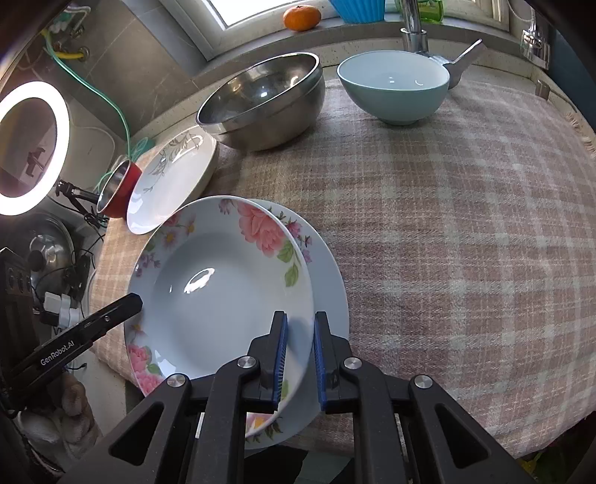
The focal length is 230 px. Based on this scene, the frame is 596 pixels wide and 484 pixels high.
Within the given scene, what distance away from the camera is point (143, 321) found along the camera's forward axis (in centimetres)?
16.9

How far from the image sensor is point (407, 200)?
0.166m

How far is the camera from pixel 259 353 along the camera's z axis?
8.4 centimetres

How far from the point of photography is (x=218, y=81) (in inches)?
14.66

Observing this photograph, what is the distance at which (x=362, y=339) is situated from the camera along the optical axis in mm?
146

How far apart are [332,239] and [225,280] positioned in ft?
0.290

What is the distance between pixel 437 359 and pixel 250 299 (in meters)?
0.138

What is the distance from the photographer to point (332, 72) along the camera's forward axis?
12.54 inches

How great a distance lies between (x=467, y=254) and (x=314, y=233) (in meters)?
0.116

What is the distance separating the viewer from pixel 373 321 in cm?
14.8

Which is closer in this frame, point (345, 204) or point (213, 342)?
point (213, 342)

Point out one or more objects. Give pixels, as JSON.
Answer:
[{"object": "ring light", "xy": [29, 149]}, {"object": "light blue bowl", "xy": [395, 86]}]

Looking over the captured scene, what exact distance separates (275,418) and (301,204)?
0.164 meters

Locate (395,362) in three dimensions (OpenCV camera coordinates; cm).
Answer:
(6.4, 6.9, 13.3)

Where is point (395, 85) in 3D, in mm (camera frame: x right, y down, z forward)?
(100, -181, 173)

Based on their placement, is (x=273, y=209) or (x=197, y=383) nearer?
(x=197, y=383)

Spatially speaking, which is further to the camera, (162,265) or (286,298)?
(162,265)

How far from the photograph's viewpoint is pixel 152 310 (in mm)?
176
